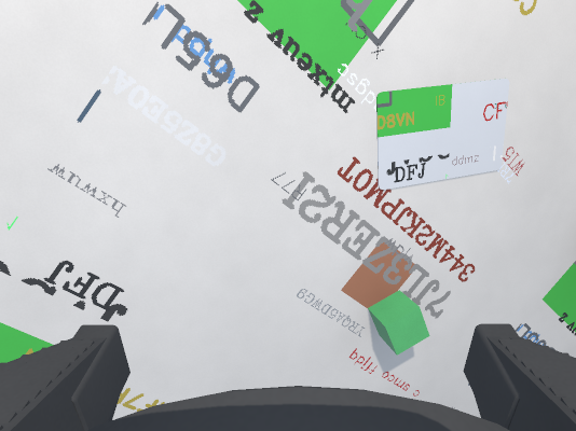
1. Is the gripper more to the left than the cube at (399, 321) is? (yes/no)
yes
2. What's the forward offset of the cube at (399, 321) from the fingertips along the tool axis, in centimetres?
12.0 centimetres along the approach axis.
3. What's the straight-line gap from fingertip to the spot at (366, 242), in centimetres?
About 16.0 centimetres from the spot at (366, 242).
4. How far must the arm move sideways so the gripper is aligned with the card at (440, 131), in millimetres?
For the card at (440, 131): 83 millimetres right.
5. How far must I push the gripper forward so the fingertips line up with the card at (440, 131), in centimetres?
I'd say 16.8 centimetres.
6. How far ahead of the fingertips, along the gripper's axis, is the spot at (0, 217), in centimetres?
Roughly 9.9 centimetres.
